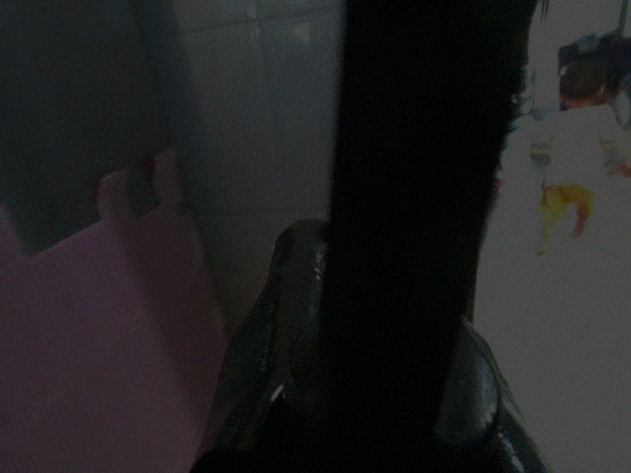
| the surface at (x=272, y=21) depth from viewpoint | 16.6 inches. |
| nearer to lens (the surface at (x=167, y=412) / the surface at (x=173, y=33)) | The surface at (x=167, y=412). |
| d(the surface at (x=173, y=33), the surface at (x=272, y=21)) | 4.3 inches. |
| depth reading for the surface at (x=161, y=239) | 13.5 inches. |
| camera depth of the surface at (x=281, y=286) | 2.9 inches. |
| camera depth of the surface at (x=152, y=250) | 13.0 inches. |
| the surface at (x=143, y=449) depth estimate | 11.6 inches. |
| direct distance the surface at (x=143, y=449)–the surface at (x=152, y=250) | 5.9 inches. |
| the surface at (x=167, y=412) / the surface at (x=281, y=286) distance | 12.2 inches. |
